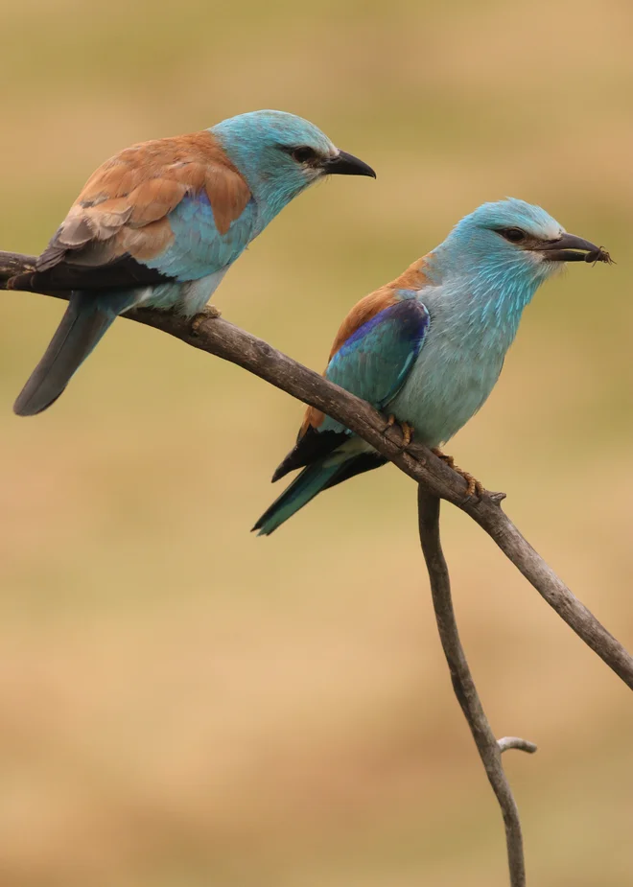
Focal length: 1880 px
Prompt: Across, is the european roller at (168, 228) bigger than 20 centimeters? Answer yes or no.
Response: No

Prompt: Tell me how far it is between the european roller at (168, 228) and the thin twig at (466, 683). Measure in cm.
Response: 32.8 centimeters

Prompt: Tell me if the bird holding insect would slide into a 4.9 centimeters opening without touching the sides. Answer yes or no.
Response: No

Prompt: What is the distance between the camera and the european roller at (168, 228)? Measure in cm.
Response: 114.6 centimeters

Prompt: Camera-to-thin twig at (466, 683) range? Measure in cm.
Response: 111.1 centimeters

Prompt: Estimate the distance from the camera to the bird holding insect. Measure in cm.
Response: 129.5 centimeters

